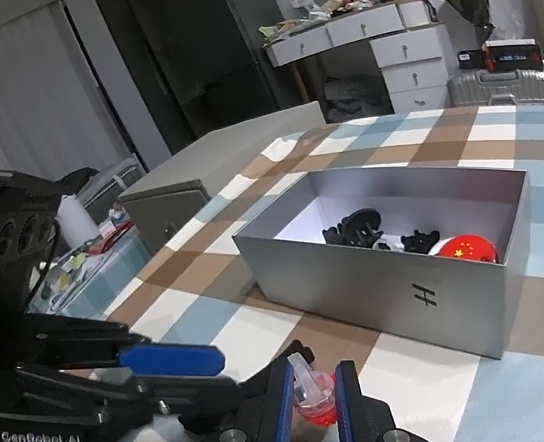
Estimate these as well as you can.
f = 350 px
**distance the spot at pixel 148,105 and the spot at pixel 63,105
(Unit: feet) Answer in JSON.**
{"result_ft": 3.3}

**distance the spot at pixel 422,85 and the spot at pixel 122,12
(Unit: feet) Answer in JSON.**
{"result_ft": 7.7}

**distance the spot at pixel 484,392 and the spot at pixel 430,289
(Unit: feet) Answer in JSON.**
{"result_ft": 0.2}

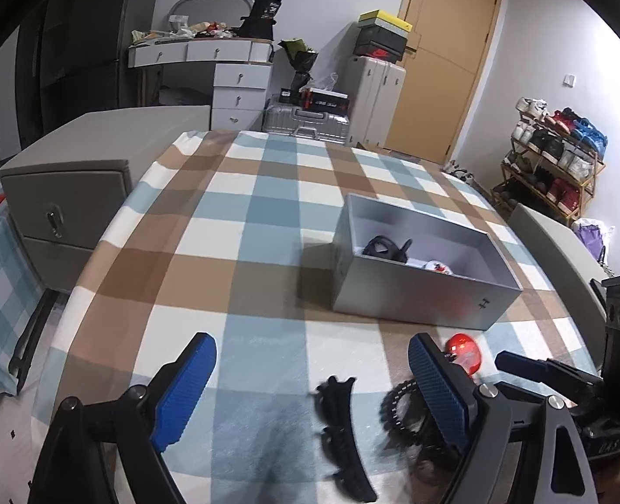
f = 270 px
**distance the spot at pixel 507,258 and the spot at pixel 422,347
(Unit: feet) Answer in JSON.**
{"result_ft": 1.3}

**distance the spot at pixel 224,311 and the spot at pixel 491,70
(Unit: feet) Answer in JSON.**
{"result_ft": 9.1}

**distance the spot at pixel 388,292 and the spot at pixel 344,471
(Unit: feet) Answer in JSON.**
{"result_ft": 0.4}

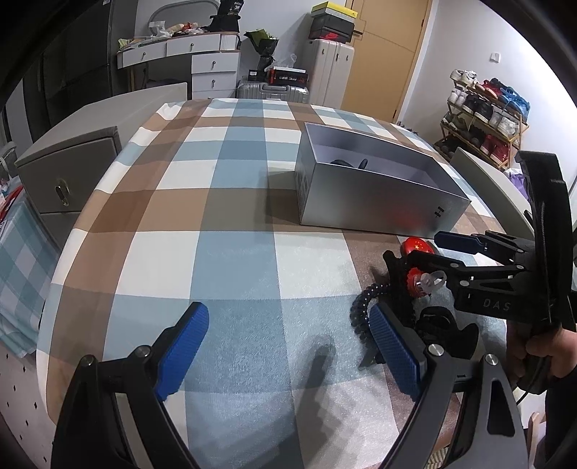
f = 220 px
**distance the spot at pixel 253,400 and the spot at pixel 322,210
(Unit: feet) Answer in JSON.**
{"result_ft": 0.5}

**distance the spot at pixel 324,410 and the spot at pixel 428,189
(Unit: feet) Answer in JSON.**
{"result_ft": 0.6}

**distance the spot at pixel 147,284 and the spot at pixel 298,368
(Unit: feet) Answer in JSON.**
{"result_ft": 0.4}

